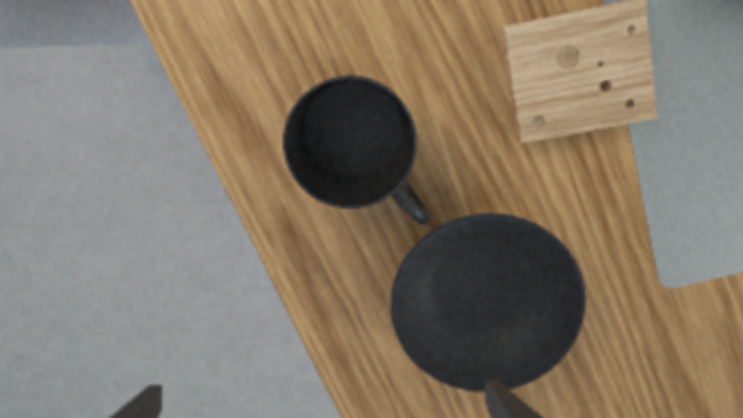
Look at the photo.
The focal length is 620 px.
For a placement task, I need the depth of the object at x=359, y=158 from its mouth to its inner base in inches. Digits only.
2.7
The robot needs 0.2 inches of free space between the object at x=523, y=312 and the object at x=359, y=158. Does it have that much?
Yep
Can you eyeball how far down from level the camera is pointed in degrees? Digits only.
75
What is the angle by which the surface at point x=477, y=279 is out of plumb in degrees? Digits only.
90
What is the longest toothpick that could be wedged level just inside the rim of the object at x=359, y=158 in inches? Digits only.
3.3
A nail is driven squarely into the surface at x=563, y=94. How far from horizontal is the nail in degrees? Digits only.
90
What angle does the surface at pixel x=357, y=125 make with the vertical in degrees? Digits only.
90
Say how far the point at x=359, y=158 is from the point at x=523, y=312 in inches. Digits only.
7.1
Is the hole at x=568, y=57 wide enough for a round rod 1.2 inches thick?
Nope
